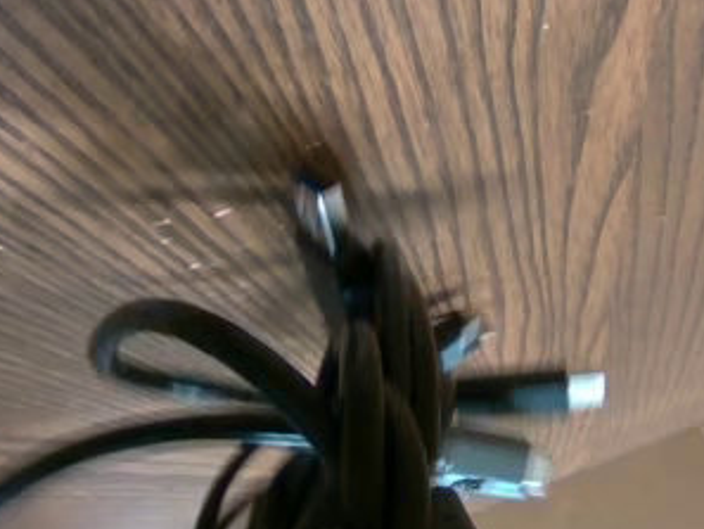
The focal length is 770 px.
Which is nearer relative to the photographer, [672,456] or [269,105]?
[269,105]

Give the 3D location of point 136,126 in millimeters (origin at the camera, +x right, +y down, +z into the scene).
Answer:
(-31, -20, 115)

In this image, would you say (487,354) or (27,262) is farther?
(487,354)

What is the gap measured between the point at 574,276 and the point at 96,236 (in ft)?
0.519

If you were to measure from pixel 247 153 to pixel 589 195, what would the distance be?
0.096m

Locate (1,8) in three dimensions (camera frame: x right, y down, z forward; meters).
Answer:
(-0.040, -0.029, 0.090)

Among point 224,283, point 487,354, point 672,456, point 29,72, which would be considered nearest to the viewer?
point 29,72

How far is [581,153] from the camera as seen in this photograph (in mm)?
167

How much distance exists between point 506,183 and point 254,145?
0.065 metres

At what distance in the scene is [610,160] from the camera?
17.4cm

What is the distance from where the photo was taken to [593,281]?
254 mm

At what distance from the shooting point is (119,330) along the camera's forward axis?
0.165 metres

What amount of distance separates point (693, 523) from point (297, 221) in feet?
2.920

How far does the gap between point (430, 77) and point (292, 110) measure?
0.023 metres

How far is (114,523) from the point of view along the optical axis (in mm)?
350

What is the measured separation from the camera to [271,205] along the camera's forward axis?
0.483ft

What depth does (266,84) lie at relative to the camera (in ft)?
0.378

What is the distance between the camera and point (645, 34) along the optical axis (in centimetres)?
13.3

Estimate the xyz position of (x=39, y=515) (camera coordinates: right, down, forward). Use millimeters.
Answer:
(-115, 93, 295)

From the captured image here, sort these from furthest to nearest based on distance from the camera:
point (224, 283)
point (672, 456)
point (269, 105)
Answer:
point (672, 456) > point (224, 283) > point (269, 105)

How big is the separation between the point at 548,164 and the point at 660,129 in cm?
2.7

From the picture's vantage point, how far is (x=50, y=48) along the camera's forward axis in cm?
9.8
